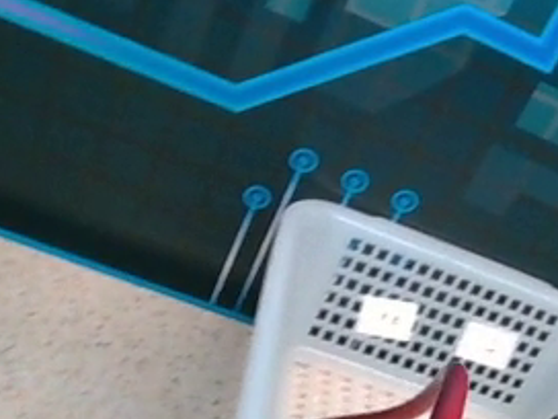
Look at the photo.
pixel (105, 247) z distance from camera: 587 mm.
camera-to-pixel (376, 58) distance: 490 mm.
3D dist pixel (376, 58) to pixel (534, 315): 216 mm.
real distance pixel (5, 37) to pixel (556, 116): 343 mm.
camera depth of pixel (556, 313): 548 mm.
